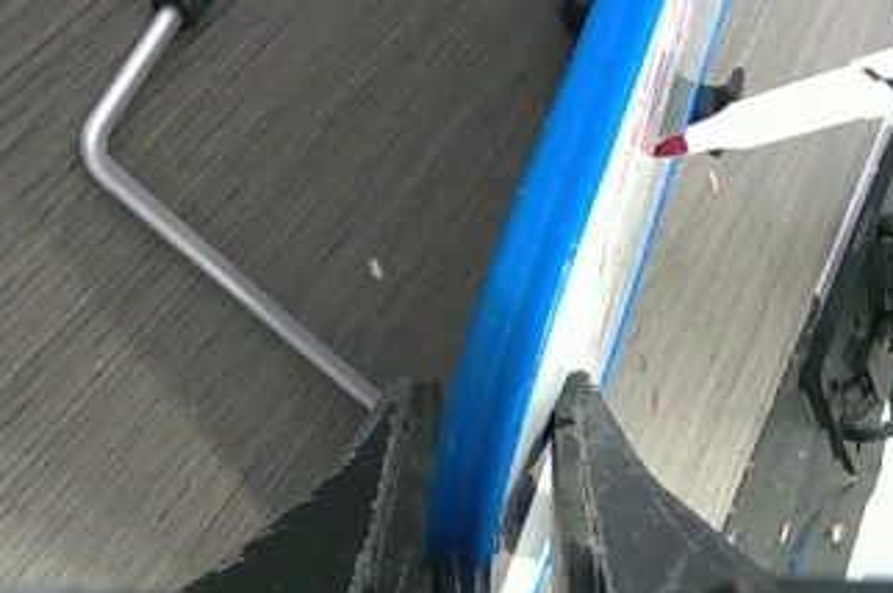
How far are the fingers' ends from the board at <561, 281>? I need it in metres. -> 0.044
